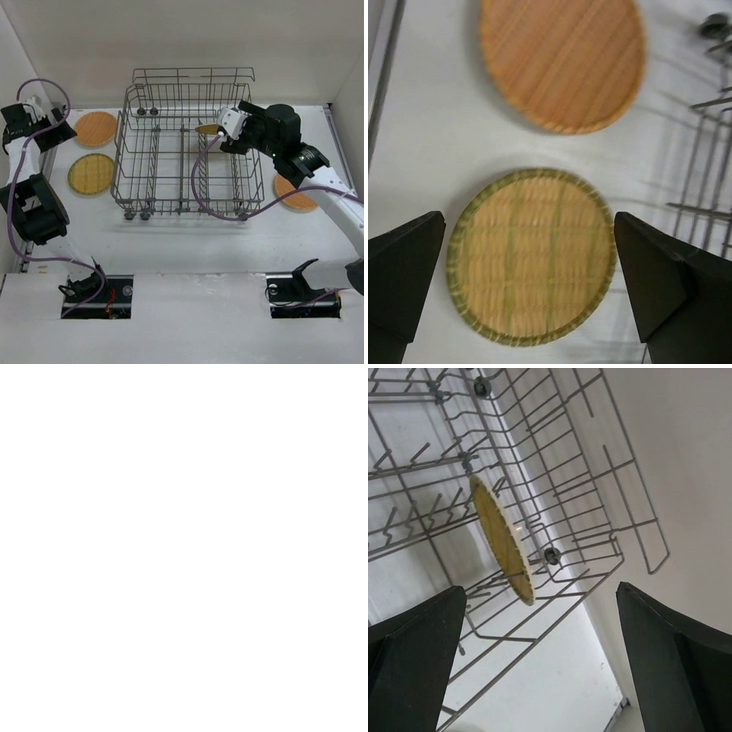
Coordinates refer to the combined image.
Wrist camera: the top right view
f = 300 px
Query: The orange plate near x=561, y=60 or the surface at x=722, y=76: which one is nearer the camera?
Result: The orange plate near x=561, y=60, by the look of it.
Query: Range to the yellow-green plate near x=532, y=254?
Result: Depth: 29.7cm.
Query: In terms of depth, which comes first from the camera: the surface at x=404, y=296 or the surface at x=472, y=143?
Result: I'd say the surface at x=404, y=296.
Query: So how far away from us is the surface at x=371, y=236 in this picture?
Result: 25.0cm from the camera.
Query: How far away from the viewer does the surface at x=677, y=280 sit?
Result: That's 8.5cm.
